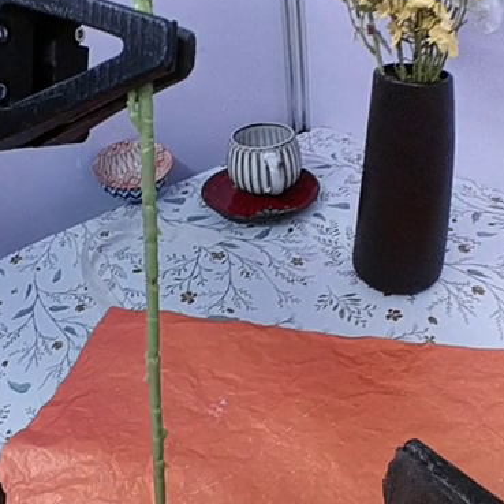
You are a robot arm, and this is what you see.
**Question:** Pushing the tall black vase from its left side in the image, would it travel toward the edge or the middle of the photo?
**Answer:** the edge

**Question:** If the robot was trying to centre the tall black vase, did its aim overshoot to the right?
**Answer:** no

